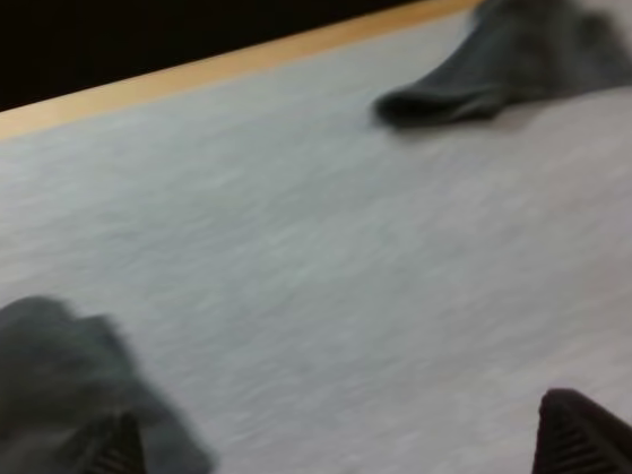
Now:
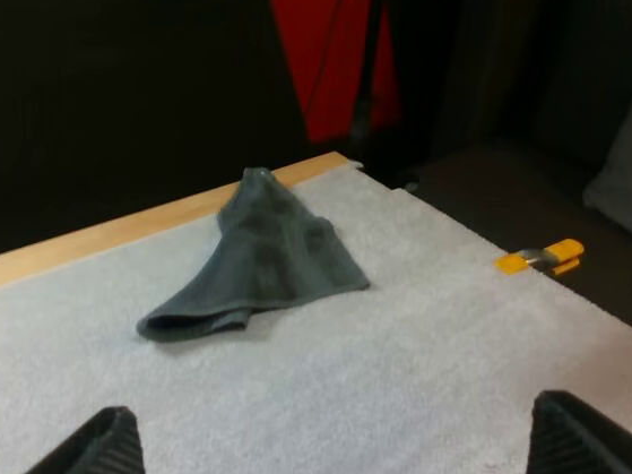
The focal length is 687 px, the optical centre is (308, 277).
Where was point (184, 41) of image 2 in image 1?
out of view
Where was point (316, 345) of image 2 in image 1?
[584, 138]
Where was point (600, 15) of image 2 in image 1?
out of view
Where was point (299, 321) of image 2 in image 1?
[563, 114]
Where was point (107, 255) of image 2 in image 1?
[344, 49]
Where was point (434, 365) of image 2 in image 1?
out of view
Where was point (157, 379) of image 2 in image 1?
[389, 163]
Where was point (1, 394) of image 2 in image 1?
[230, 166]
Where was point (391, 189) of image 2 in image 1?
out of view
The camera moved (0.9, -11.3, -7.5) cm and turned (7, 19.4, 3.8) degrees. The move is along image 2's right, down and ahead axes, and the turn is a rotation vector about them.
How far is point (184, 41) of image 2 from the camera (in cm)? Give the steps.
Match in image 1: out of view, so can't triangulate
Estimated depth ≈ 117.3 cm
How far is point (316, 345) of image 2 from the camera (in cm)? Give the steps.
Match in image 1: (584, 138)
Lens distortion: small
Corrected for the turn = (584, 138) rotated by (-7, -19.4, -3.8) degrees = (329, 222)
Parallax in y = 222 − 345 = -123 px
Pixels from centre = 222 − 277 = -55 px
Depth = (focal length × move down − pixels from centre × move ahead) / parallax = (687 × (-11.3) − (-55) × (-7.5)) / (-123) = (-7763.1 − 412.5) / (-123) = -8175.6 / (-123) = 66.5 cm
